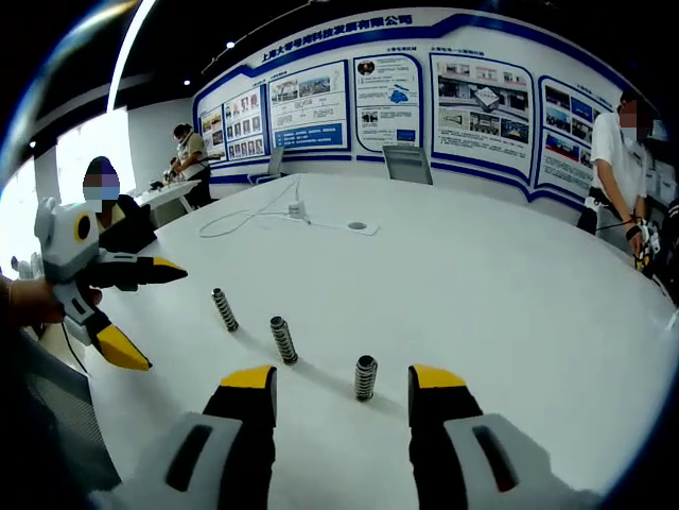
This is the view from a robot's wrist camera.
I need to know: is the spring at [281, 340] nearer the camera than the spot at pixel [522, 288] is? yes
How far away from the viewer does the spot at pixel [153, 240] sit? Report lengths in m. Roughly 0.519 metres.
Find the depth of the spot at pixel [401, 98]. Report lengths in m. The spot at pixel [401, 98] sits about 1.615 metres away.
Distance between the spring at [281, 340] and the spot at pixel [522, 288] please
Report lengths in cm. About 36.6 centimetres apart.
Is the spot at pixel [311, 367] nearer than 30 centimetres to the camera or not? yes
